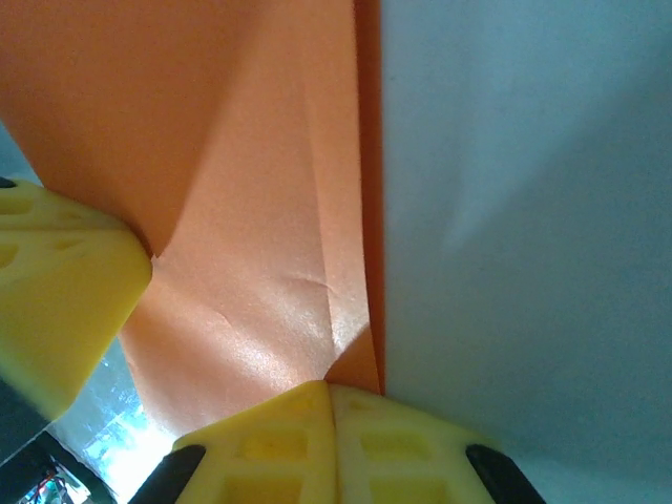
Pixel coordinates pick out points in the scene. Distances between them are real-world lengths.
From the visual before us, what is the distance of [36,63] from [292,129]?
7.1 centimetres

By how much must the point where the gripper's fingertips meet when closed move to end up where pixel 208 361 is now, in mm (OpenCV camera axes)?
(-37, -2, 24)

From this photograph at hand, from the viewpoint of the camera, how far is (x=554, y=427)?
64mm

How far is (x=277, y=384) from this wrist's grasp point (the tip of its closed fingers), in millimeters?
18

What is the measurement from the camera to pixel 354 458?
2.40 inches

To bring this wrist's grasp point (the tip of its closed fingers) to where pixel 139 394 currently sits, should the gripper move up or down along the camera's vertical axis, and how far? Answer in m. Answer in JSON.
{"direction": "down", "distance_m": 0.027}

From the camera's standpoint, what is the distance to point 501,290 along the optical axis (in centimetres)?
5.8

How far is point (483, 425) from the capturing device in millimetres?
71

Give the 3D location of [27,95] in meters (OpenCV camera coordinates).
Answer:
(-0.076, -0.039, 0.101)

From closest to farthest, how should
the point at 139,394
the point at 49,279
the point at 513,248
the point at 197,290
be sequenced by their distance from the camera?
the point at 513,248 < the point at 49,279 < the point at 197,290 < the point at 139,394

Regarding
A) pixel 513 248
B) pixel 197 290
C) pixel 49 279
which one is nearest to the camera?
pixel 513 248

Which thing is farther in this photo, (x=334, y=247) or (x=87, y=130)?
(x=87, y=130)

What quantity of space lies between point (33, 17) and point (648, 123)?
110 mm

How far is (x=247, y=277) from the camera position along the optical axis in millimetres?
89

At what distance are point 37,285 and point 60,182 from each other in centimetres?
4.5

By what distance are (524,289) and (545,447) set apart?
0.030m

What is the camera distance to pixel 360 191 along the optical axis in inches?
2.49

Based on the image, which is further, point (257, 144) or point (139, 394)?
point (139, 394)

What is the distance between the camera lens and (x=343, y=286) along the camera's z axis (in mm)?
75

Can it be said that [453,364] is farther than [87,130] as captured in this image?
No

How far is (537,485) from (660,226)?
0.166ft

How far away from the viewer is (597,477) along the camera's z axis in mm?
64

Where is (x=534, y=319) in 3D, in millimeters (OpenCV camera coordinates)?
(28, 9, 57)

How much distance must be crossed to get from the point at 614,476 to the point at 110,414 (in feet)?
0.793

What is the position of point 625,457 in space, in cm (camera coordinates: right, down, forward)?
(4.3, 3.0, 6.0)

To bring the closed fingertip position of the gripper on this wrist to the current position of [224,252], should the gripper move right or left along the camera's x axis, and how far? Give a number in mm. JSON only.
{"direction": "left", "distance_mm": 25}

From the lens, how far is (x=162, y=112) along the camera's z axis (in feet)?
0.262
